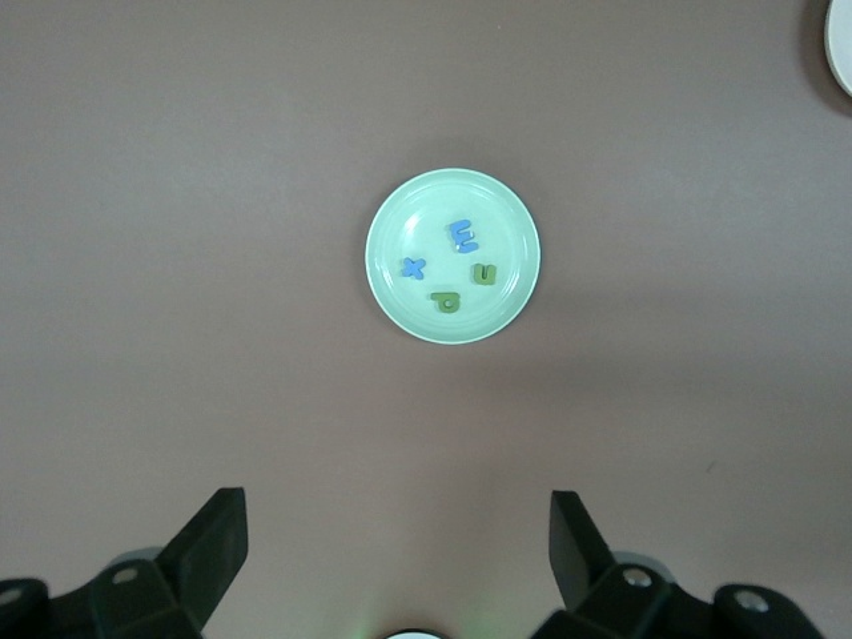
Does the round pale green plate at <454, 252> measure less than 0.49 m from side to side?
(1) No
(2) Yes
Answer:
(2) Yes
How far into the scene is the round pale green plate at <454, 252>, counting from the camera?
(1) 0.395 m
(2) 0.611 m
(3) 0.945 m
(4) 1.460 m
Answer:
(2) 0.611 m
